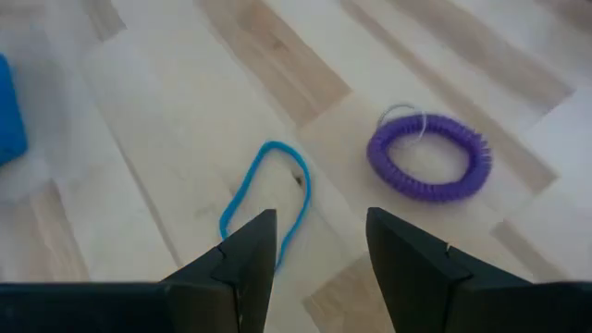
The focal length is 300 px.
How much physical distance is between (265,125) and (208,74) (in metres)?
0.057

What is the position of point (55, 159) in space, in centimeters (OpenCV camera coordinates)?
(-15.6, -0.6, 19.0)

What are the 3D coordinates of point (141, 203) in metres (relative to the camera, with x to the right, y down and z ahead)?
(-0.089, 0.020, 0.170)

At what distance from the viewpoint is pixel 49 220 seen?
0.175 metres

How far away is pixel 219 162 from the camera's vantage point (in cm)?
17.2

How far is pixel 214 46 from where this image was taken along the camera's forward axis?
0.668ft

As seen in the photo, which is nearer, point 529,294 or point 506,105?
point 529,294

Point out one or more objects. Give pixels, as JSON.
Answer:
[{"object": "purple coiled band", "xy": [427, 157]}]

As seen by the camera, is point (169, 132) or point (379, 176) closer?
point (379, 176)

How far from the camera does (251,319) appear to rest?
2.75 inches

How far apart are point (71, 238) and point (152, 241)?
0.167 feet

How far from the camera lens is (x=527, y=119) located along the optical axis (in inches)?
6.07

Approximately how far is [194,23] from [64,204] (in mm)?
147

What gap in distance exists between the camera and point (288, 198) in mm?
159

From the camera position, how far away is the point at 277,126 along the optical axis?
0.175m

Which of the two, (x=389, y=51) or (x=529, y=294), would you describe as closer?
(x=529, y=294)

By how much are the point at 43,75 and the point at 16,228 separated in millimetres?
115

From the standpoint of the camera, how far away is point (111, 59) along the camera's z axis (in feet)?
0.702
